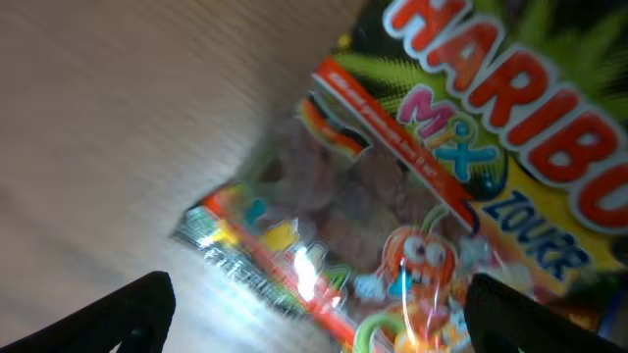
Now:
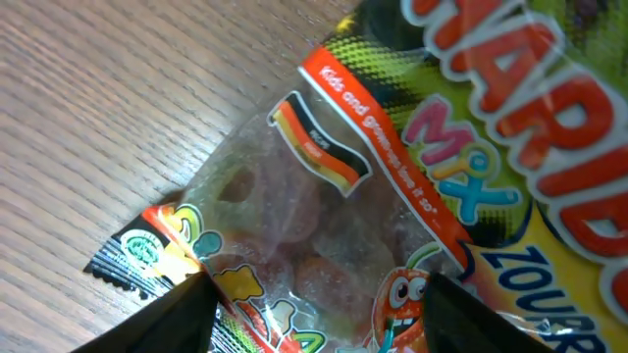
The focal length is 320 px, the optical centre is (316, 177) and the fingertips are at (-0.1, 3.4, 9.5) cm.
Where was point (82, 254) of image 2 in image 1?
[166, 225]
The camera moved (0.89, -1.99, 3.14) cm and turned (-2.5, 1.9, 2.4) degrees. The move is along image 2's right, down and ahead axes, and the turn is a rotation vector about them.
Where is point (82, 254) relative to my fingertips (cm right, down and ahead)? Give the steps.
In image 1: (166, 225)
Lens distortion: small
With the camera's turn undone = (166, 225) rotated by (2.5, -1.9, -2.4) degrees = (156, 218)
Disparity in x = 156 − 82 = 74 px
Pixels from centre = 156 − 316 = -160 px
Depth = (focal length × move right − pixels from centre × move ahead) / disparity = (320 × 0.89 − (-160) × 3.14) / 74 = (284.8 − (-502.4)) / 74 = 787.2 / 74 = 10.6 cm
Right of the camera ≈ -7.9 cm
Down from the camera ≈ 2.6 cm
From the fingertips = (right, down, depth) − fingertips = (-7.9, 2.6, 10.6) − (-0.1, 3.4, 9.5) = (-7.8, -0.8, 1.1) cm
Would closing now pinch that exact spot? no
